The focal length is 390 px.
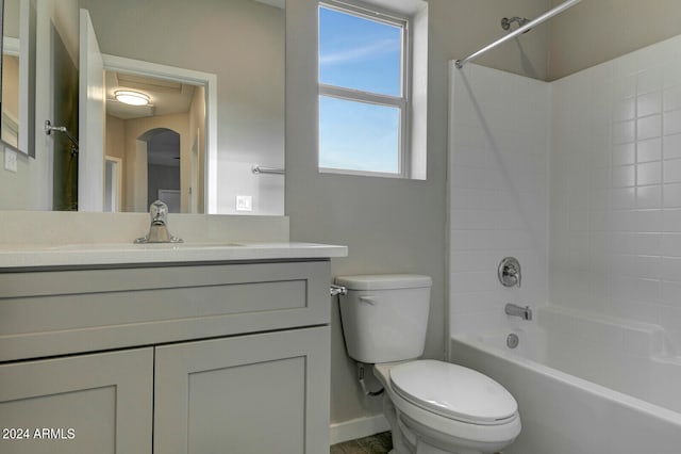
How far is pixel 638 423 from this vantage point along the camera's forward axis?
120cm

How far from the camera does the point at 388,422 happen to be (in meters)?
1.71

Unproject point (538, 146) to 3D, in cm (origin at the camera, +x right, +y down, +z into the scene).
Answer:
(118, -48, 233)

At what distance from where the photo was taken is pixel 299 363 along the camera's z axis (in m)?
1.09

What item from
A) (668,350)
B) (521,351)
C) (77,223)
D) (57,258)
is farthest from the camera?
(521,351)

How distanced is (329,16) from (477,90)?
87 cm

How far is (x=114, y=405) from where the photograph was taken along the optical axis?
2.89 feet

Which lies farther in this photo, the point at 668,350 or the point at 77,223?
the point at 668,350

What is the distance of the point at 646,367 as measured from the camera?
1.75 meters

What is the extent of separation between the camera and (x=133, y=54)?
1.44 meters

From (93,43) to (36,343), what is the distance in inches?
42.4

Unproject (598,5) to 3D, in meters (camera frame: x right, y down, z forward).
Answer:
(1.43, -1.22, 2.17)

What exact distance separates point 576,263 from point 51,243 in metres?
2.43

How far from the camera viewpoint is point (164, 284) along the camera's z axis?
3.07 feet

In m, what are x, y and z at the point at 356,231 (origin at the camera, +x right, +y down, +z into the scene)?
(0.08, 0.02, 1.84)

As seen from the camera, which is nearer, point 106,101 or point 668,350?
point 106,101

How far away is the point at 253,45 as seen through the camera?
1626 mm

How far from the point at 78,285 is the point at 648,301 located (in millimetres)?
2272

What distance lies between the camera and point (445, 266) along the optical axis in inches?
81.2

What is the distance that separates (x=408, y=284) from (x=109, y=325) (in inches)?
44.8

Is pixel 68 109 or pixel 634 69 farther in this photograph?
pixel 634 69

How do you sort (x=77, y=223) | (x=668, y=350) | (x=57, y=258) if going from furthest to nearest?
(x=668, y=350)
(x=77, y=223)
(x=57, y=258)

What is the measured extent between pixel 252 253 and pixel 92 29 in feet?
3.49
